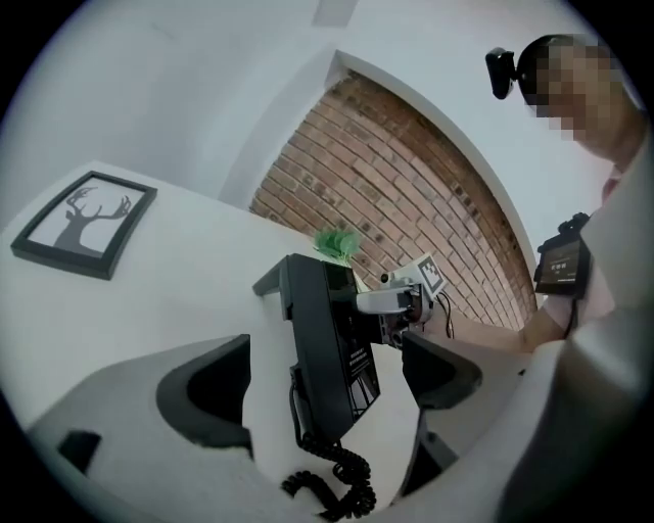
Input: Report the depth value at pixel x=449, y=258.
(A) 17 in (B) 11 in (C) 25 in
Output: C
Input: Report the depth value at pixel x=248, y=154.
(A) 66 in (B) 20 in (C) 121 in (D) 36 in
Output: B
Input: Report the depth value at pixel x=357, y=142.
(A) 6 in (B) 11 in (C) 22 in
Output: C
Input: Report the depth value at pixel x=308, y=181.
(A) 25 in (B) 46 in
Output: A
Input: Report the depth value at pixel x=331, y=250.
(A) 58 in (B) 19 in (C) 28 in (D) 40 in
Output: B
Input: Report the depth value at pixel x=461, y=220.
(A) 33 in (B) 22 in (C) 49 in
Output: B
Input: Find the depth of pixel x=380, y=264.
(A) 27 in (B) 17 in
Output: A
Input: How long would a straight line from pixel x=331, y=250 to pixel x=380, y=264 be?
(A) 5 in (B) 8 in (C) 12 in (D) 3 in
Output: C
